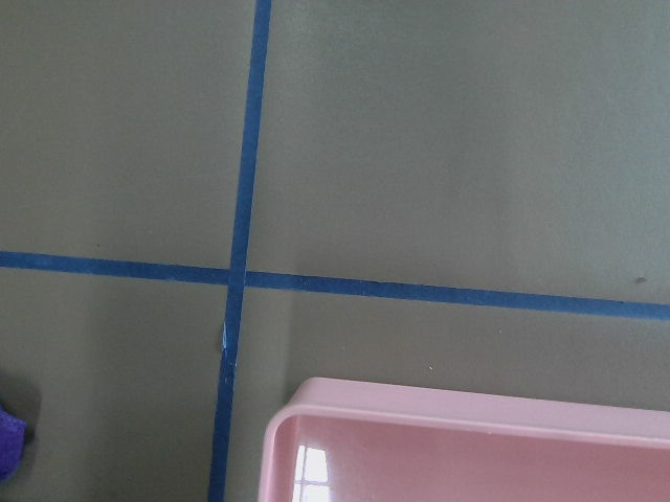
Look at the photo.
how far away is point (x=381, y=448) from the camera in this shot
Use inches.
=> 11.7 inches.
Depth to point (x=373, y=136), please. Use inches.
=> 12.3 inches.
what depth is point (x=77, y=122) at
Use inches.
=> 12.2 inches.
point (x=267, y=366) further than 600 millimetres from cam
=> No.
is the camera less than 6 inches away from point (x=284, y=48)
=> No.
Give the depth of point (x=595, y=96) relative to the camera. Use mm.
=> 319 millimetres.
